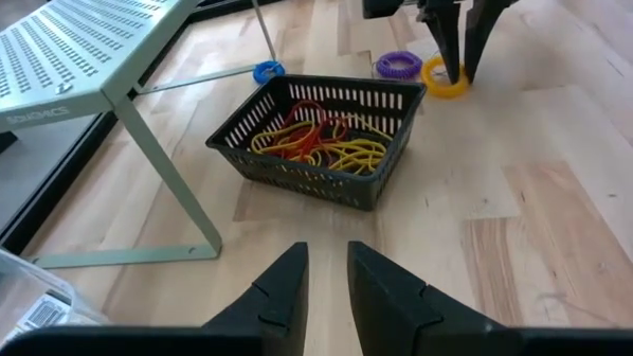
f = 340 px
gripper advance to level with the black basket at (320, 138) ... 228 mm
